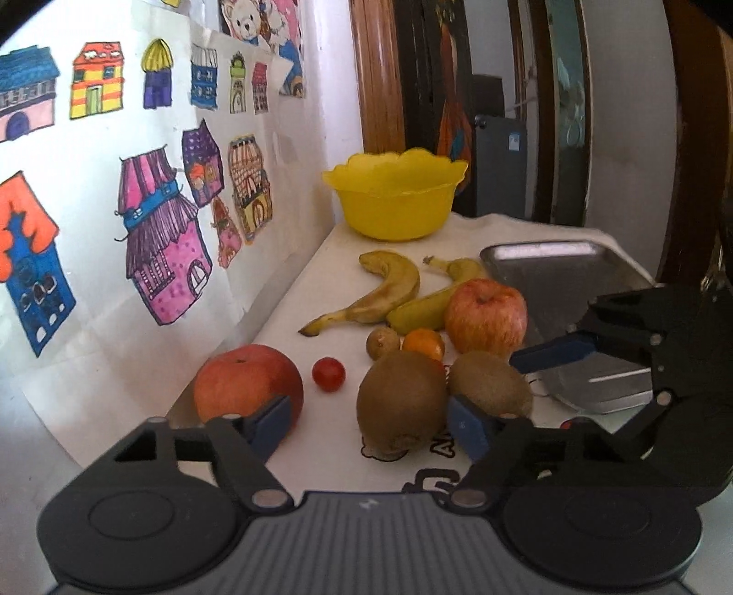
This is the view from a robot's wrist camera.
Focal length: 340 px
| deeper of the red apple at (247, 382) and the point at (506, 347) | the point at (506, 347) |
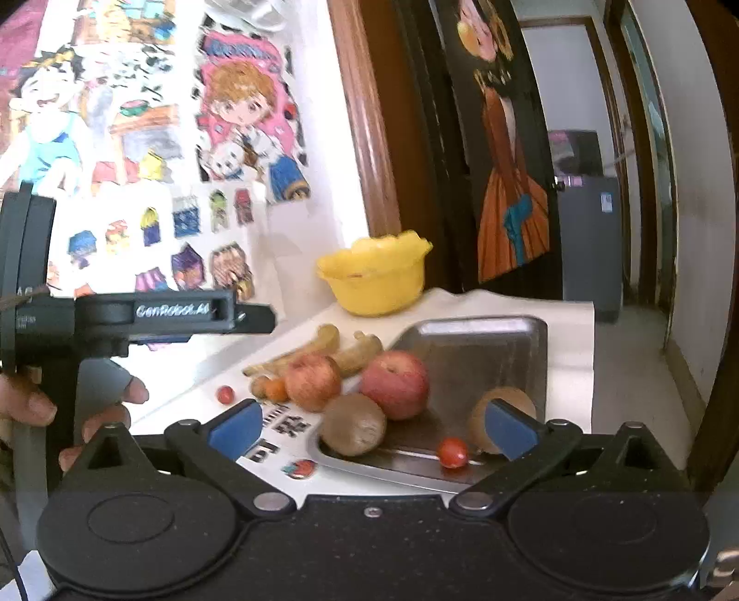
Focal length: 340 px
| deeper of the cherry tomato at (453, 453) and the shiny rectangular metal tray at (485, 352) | the shiny rectangular metal tray |
